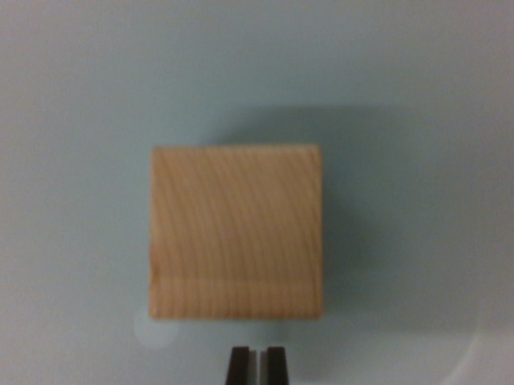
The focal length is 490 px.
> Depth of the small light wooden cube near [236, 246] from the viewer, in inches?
Around 4.8 inches.
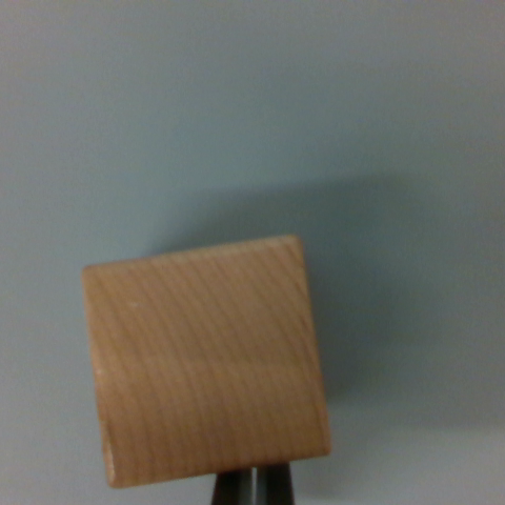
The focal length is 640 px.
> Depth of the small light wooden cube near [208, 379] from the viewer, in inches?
Around 4.7 inches.
